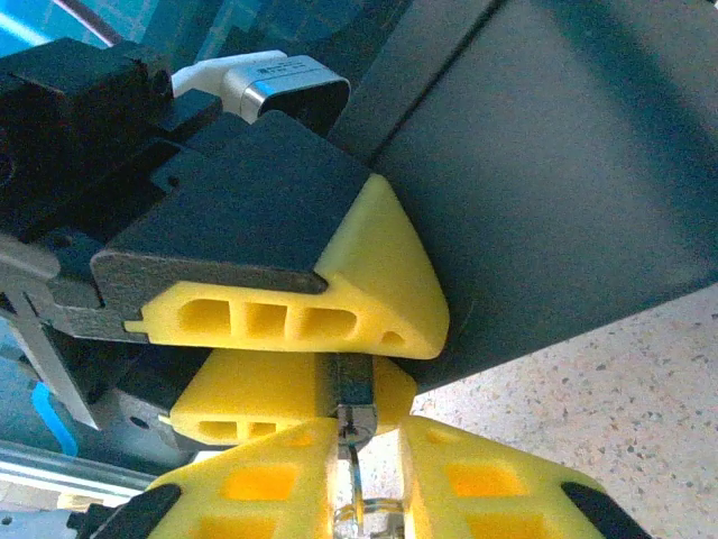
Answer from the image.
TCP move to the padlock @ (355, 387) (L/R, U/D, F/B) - left: 0.1 inches, then up: 0.4 inches, then forward: 0.1 inches
